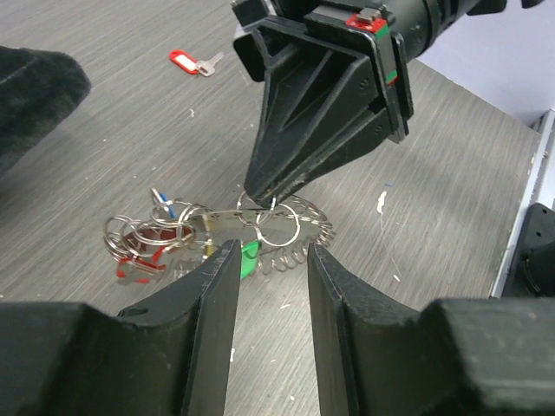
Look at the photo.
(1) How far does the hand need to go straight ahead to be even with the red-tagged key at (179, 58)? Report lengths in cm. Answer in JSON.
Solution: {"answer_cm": 34.8}
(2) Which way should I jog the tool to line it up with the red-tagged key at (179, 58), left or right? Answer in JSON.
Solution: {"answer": "left"}
